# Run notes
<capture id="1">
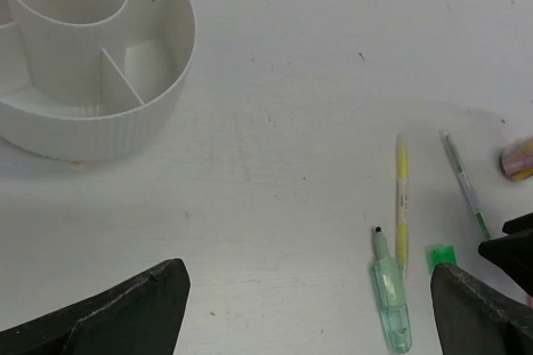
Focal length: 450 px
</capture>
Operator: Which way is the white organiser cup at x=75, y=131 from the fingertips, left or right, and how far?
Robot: 5.6 inches to the left.
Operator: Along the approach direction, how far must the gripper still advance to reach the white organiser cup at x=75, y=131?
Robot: Approx. 4.9 inches.
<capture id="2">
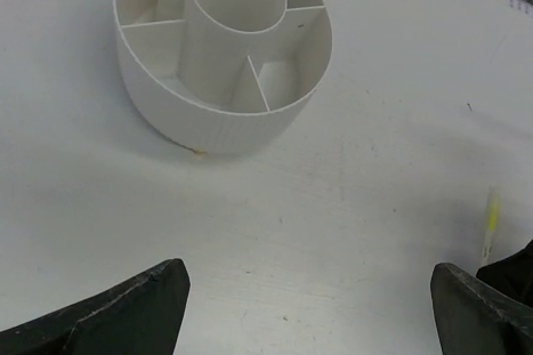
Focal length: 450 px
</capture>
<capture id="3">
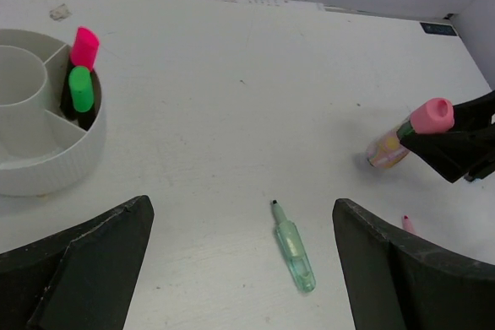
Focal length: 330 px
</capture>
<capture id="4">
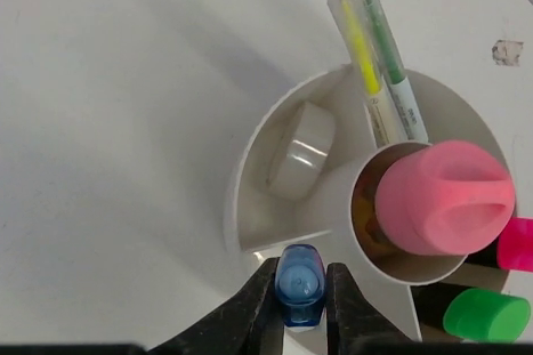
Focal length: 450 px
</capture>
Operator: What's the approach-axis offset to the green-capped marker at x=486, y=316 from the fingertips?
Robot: Approx. 0.3 inches.
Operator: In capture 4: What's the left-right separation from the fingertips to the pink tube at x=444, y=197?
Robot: 1.8 inches to the right.
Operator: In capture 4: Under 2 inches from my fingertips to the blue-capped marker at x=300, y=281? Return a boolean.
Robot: True
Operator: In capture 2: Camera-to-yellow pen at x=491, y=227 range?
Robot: Approx. 18.2 inches.
